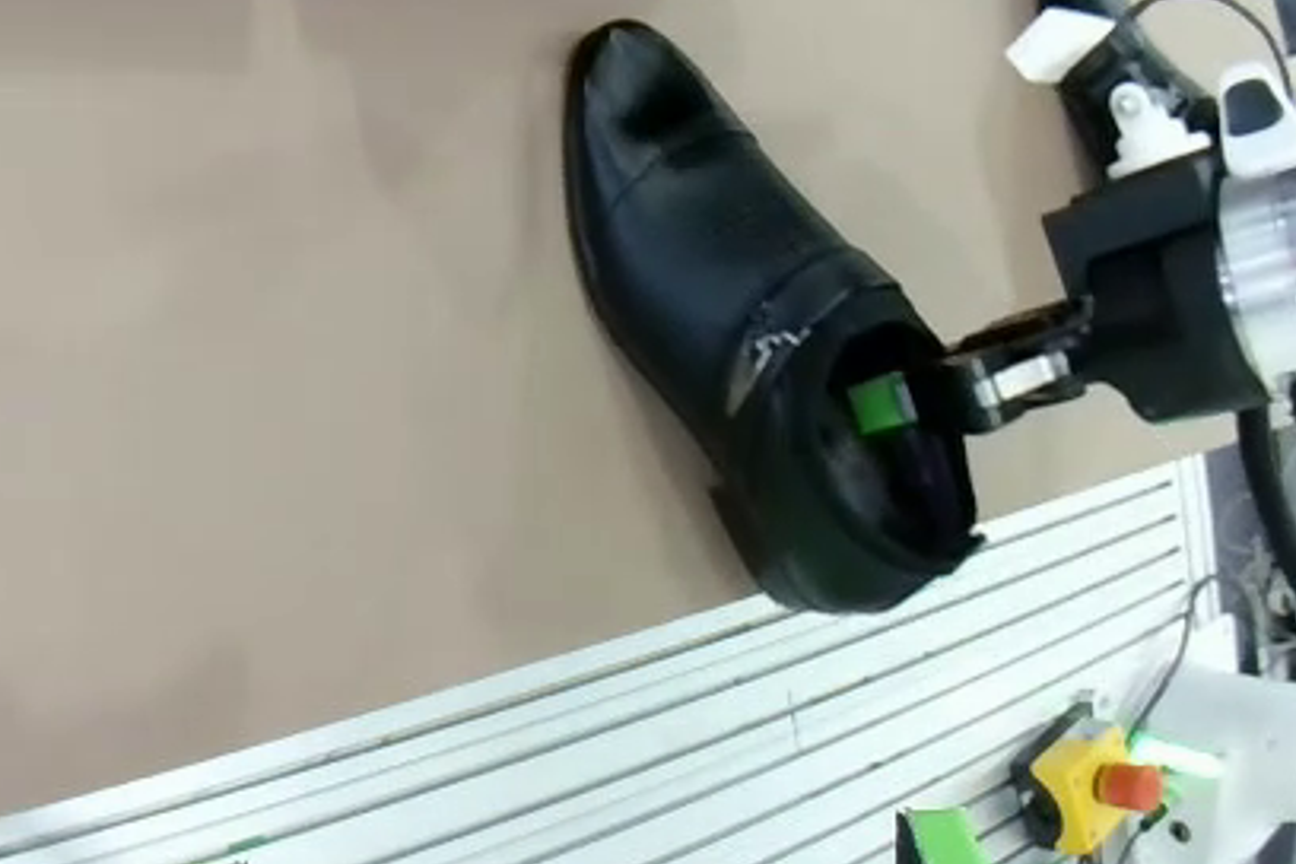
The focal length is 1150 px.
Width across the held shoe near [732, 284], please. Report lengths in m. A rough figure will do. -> 0.10
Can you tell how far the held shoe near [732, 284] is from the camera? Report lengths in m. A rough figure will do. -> 0.44
